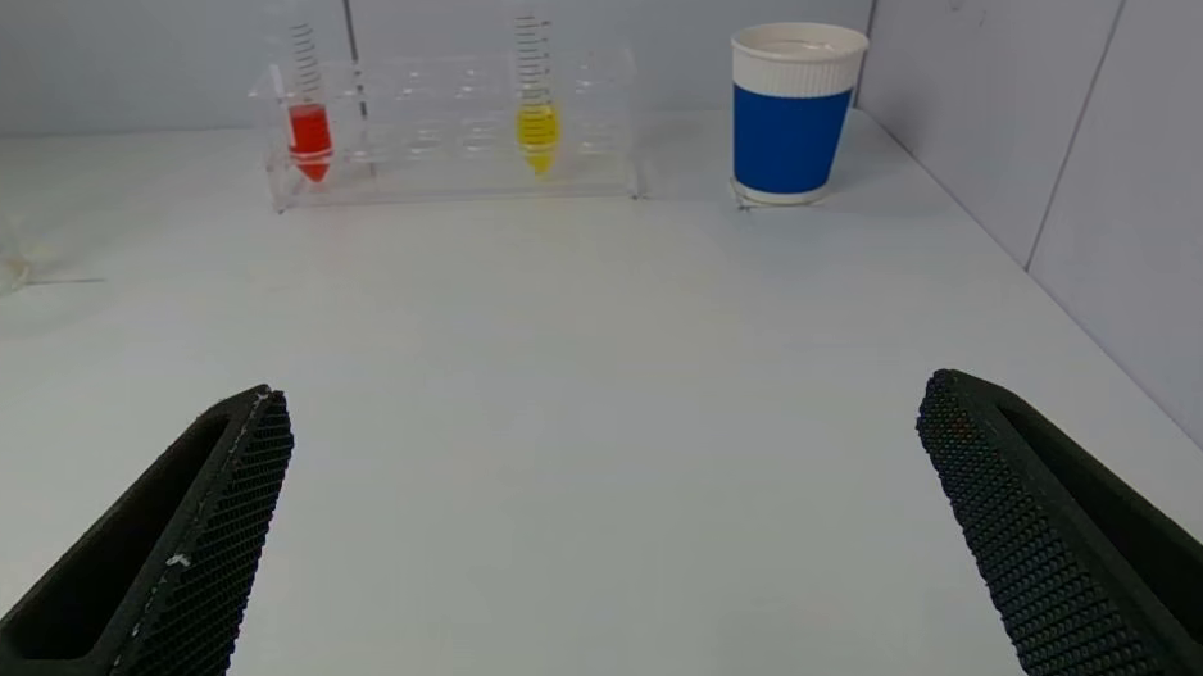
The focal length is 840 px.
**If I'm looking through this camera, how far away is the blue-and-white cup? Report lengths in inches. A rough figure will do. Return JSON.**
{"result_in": 18}

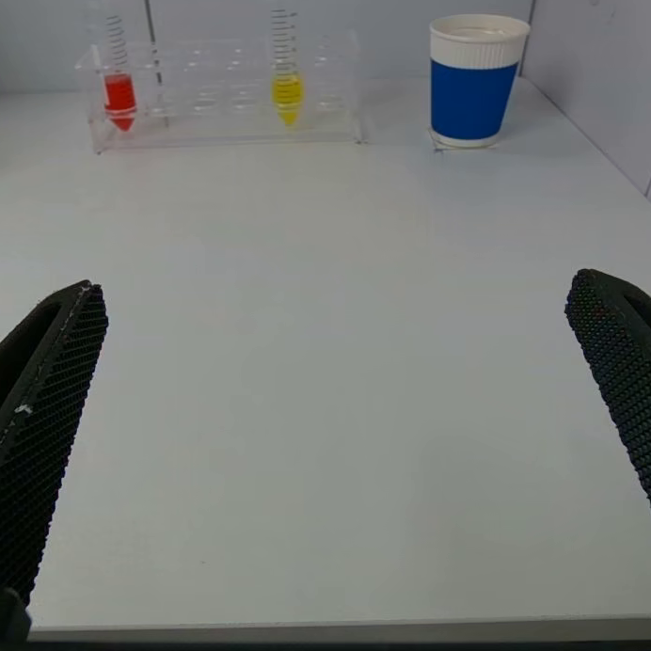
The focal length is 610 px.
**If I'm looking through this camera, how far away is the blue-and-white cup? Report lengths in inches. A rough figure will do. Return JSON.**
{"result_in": 18}

